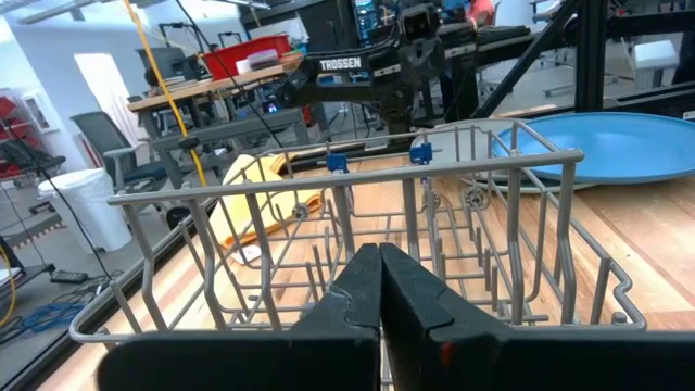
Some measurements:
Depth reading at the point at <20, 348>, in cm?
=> Its depth is about 184 cm.
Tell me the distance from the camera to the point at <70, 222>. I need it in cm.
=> The depth is 270 cm.
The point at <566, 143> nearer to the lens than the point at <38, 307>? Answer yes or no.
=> Yes.
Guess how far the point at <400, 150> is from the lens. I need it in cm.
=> I'd say 76 cm.
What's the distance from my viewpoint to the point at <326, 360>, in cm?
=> About 4 cm.
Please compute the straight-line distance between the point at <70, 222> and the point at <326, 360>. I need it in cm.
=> Estimated: 344 cm.
